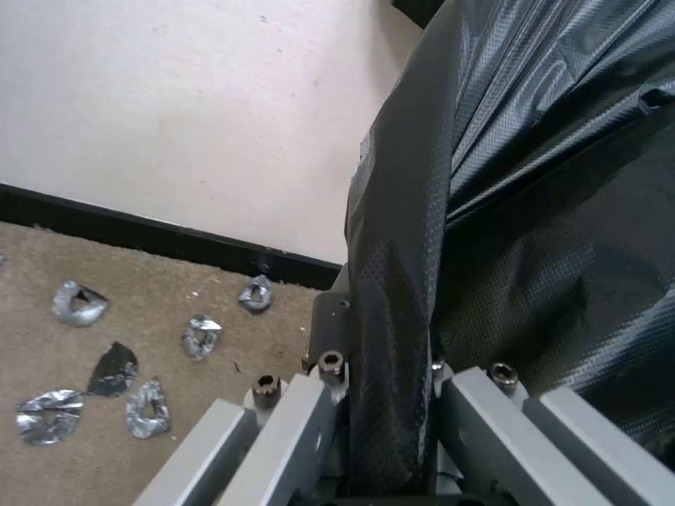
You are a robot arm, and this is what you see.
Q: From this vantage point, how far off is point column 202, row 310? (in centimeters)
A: 54.8 cm from the camera.
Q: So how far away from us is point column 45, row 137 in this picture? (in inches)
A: It's roughly 17.3 in from the lens.
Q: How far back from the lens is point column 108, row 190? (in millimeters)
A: Roughly 497 mm from the viewpoint.
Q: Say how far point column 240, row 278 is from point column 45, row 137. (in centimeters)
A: Looks like 30.1 cm.
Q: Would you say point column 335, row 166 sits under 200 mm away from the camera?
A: no
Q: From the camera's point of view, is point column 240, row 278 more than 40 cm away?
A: yes
